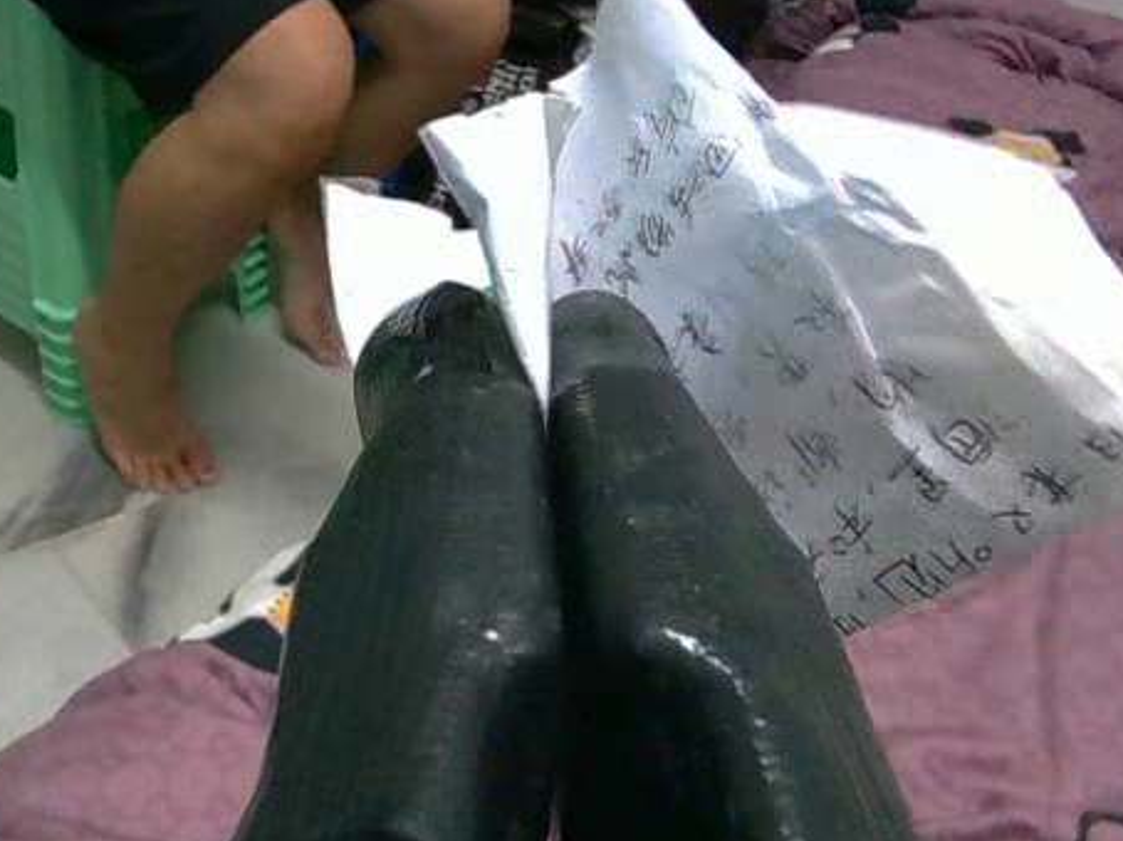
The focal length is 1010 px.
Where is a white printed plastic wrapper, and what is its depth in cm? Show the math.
Location: (896, 320)
Opposite edges: (574, 73), (1082, 521)
Size in the image = sqrt((1082 - 574)**2 + (521 - 73)**2) = 677 px
True size ~ 6.5 cm
Depth = focal length * true size / size in the image = 1010 * 6.5 / 677 = 9.7 cm
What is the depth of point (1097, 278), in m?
0.091
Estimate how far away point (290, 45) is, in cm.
76.0
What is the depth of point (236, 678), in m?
0.436
